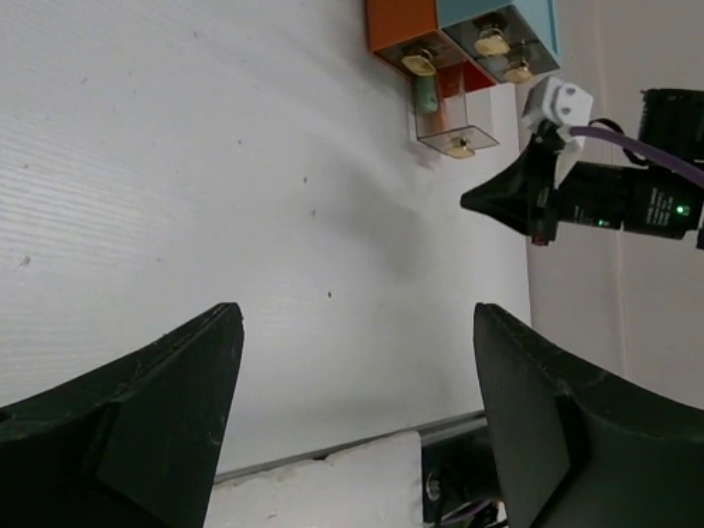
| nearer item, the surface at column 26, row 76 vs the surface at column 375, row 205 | the surface at column 26, row 76 |
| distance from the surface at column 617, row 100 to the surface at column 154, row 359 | 92.3 cm |
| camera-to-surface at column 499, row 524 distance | 66.7 cm |
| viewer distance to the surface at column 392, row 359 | 51.6 cm |
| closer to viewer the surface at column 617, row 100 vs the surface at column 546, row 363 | the surface at column 546, row 363 |
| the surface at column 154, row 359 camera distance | 10.3 cm |
